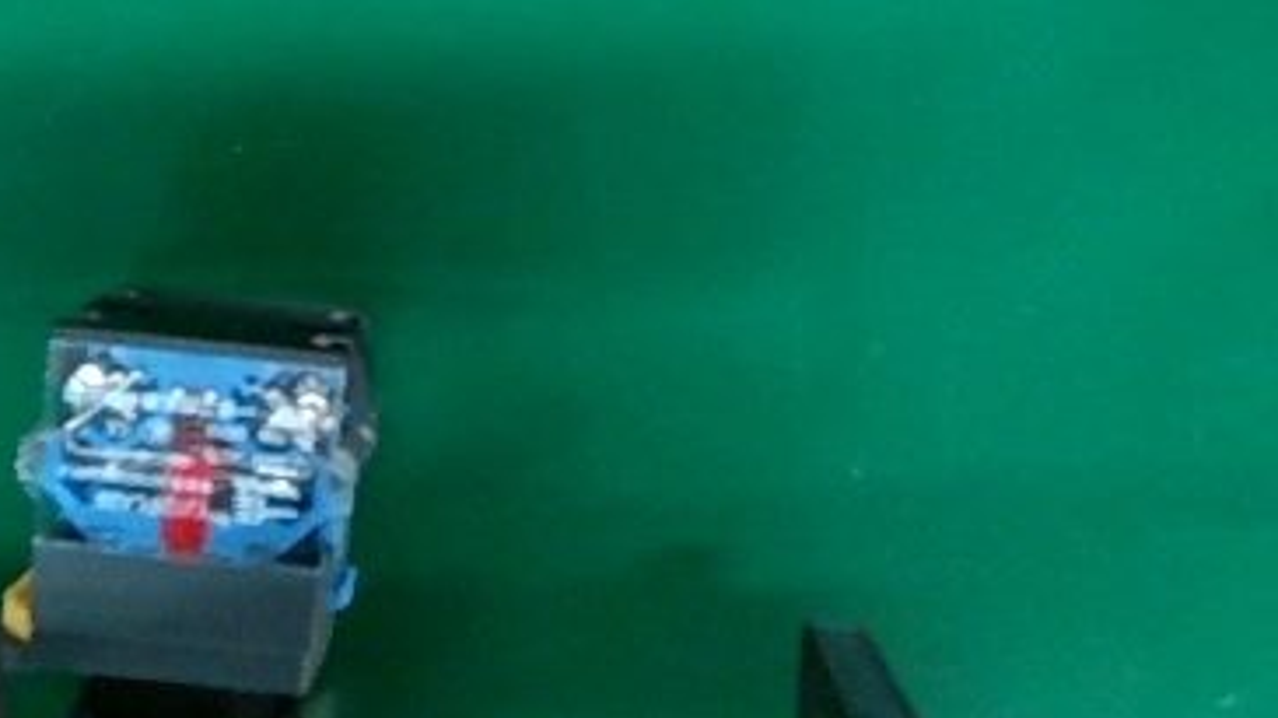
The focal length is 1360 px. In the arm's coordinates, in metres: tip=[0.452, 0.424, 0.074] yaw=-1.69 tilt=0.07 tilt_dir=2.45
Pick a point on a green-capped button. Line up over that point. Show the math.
Green-capped button: pixel (194, 530)
Spot straight below the gripper: (421, 616)
Error right in the image ~ -0.019 m
Error up in the image ~ 0.027 m
Image right, in the arm's axes = (cos(yaw), sin(yaw)) = (cos(-1.69), sin(-1.69)) = (-0.119, -0.993)
Image up, in the arm's axes = (-sin(yaw), cos(yaw)) = (0.993, -0.119)
Move = error right * image right + error up * image up = -0.019 * (-0.119, -0.993) + 0.027 * (0.993, -0.119) = (0.029, 0.016) m
New position = tip + move = (0.452, 0.424) + (0.029, 0.016) = (0.481, 0.440) m
Distance to move = sqrt(0.029**2 + 0.016**2) = 0.033 m
Lined up to begin with (within 0.02 m)? 0.033 >= 0.02, so no
